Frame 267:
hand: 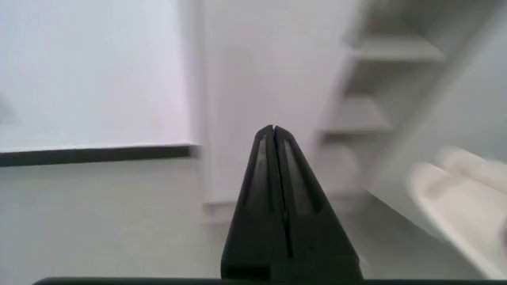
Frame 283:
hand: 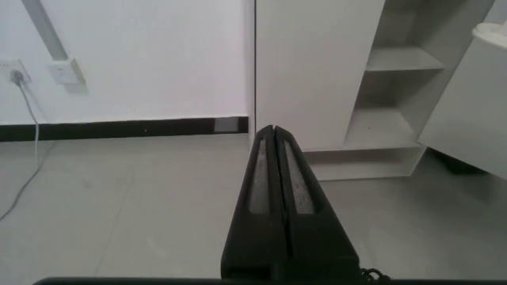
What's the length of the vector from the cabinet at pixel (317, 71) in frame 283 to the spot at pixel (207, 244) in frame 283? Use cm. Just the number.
54.7

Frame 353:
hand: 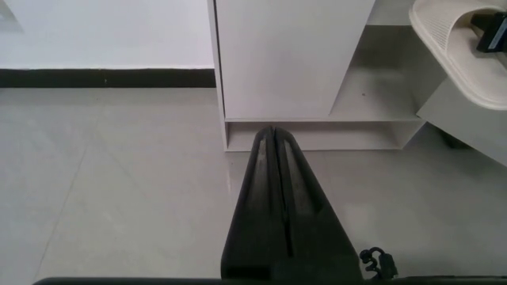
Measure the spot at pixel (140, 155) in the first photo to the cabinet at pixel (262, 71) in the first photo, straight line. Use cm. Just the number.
64.0

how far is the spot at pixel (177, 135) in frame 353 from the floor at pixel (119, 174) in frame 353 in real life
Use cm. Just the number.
20.1

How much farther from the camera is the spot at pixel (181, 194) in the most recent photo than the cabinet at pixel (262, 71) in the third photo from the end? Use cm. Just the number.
24.8

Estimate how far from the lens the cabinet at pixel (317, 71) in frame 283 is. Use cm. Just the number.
61.8

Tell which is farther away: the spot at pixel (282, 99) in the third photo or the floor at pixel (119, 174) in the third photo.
floor at pixel (119, 174) in the third photo

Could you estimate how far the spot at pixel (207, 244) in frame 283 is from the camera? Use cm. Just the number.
72.4

